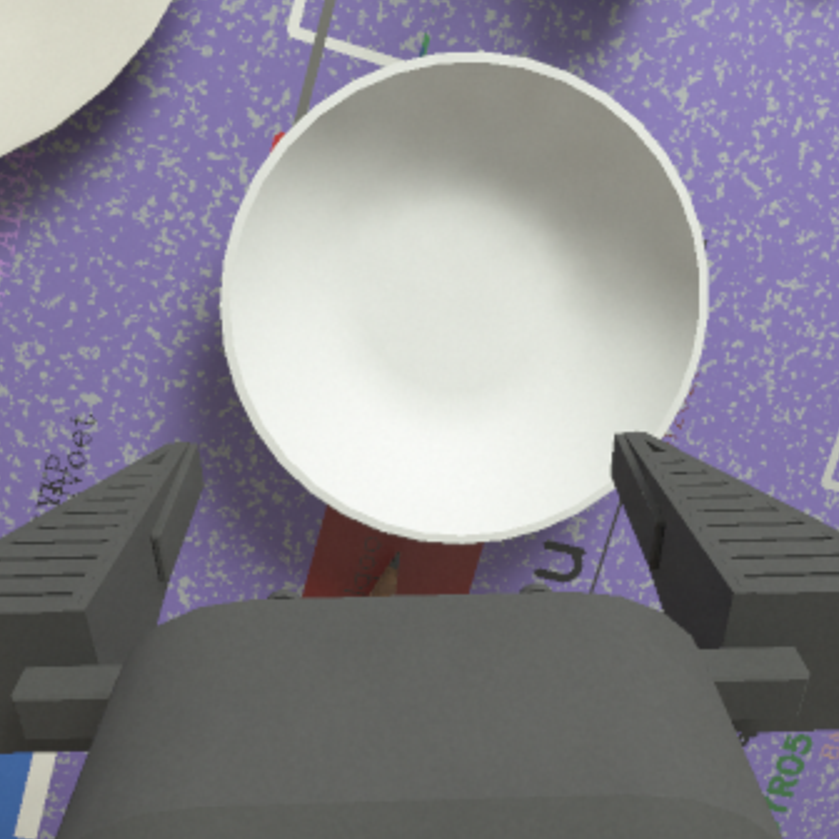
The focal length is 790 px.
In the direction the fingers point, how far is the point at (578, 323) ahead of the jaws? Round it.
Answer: 12 cm
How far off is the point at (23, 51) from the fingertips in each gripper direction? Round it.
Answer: Left by 12 cm, up by 7 cm, forward by 12 cm
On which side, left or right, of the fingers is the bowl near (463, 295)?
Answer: Right
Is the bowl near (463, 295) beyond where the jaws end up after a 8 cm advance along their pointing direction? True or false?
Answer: True
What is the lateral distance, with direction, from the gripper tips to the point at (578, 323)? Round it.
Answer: Right by 6 cm
